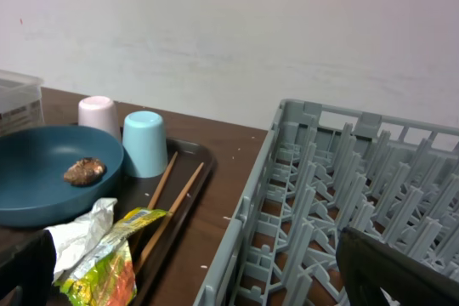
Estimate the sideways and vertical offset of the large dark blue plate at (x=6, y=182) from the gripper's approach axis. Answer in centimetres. You'd move 26.4 centimetres left and 12.3 centimetres down.
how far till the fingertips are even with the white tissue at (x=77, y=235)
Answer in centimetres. Still 13.6 centimetres.
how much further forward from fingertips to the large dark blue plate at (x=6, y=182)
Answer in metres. That'd be 0.251 metres.
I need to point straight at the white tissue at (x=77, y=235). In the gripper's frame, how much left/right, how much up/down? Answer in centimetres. It's 11.7 centimetres left and 11.3 centimetres down.
